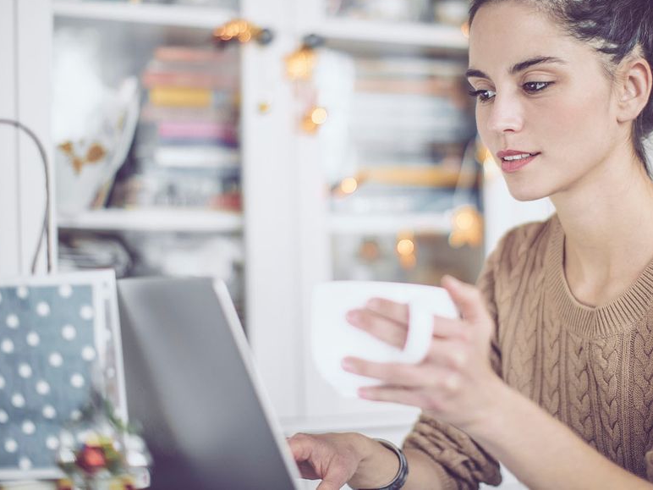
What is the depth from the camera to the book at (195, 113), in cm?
178.6
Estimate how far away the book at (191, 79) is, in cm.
178.8
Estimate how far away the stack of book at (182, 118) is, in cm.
178.0
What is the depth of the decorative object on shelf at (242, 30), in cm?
174.0
